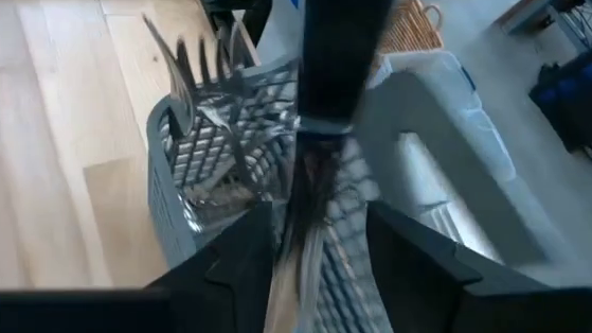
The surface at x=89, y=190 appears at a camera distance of 25.2 cm.
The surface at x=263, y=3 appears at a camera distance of 37.1 cm.
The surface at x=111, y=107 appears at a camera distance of 28.4 cm.
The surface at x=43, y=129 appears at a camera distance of 25.6 cm.
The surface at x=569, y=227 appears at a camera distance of 181.6 cm.
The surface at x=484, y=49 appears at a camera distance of 221.8 cm.
